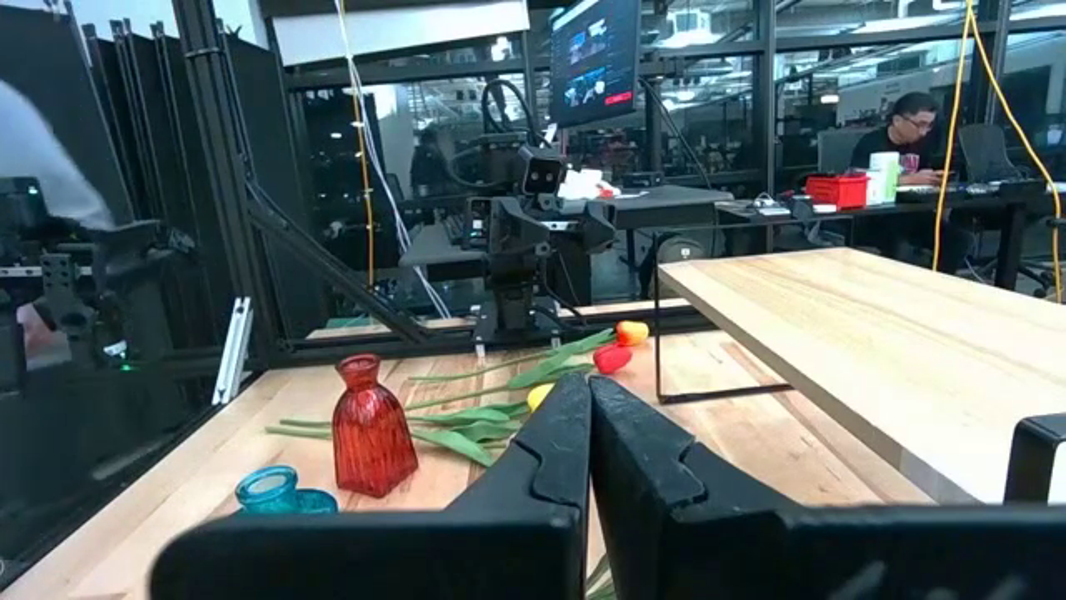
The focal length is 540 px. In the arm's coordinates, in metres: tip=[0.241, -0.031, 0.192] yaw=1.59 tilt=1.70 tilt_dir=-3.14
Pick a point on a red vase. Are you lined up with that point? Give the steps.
Red vase: at (375, 460)
Where the gripper would land if it went straight down: below the picture
Offset right in the picture ≈ -0.163 m
Offset up in the picture ≈ 0.304 m
Picture right, in the arm's axes = (cos(yaw), sin(yaw)) = (cos(1.59), sin(1.59)) = (-0.019, 1.000)
Picture up, in the arm's axes = (-sin(yaw), cos(yaw)) = (-1.000, -0.019)
Move = offset right × picture right + offset up × picture up = -0.163 × (-0.019, 1.000) + 0.304 × (-1.000, -0.019) = (-0.301, -0.169) m
New position = tip + move = (0.241, -0.031) + (-0.301, -0.169) = (-0.060, -0.200) m
Length of the move = √((-0.301)² + (-0.169)²) = 0.345 m
Lined up (within 0.02 m)? 0.345 ≥ 0.02, so no
